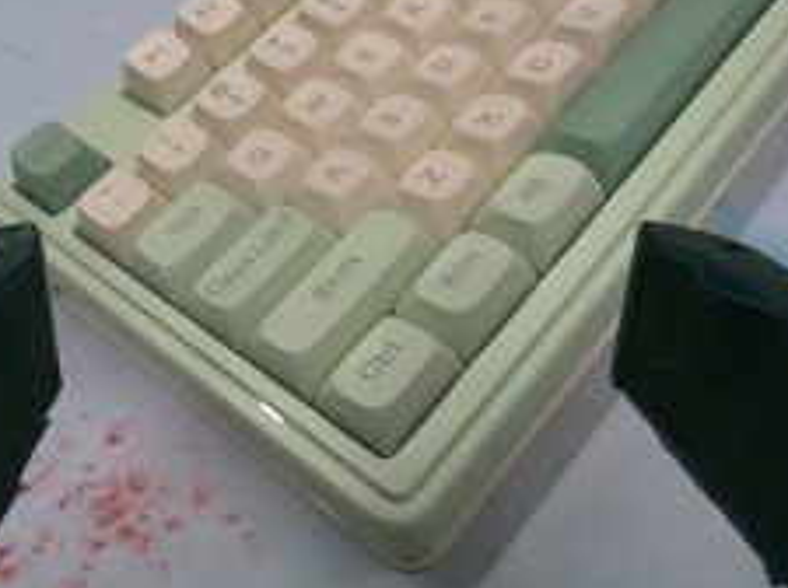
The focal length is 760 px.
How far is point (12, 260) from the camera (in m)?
0.094
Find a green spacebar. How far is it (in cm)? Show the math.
Location: (614, 120)
Edges: (668, 0), (730, 52)
Apparent size = sqrt((730 - 668)^2 + (52 - 0)^2) = 81 px
True size: about 1.7 cm
Depth = focal length * true size / apparent size = 760 * 1.7 / 81 = 16.0 cm
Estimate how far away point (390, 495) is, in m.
0.128
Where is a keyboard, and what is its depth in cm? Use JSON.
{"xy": [471, 82], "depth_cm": 16.9}
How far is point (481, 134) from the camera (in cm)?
15.6
